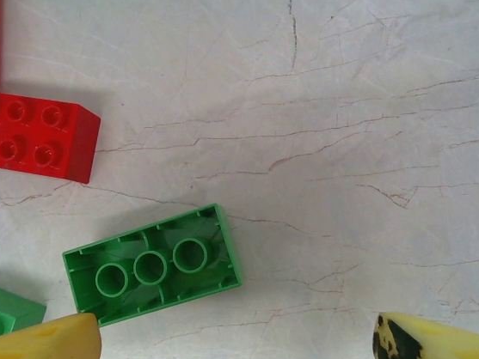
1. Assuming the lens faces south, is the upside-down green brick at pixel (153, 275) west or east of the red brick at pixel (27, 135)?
west
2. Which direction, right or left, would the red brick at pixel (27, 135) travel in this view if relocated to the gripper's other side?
right
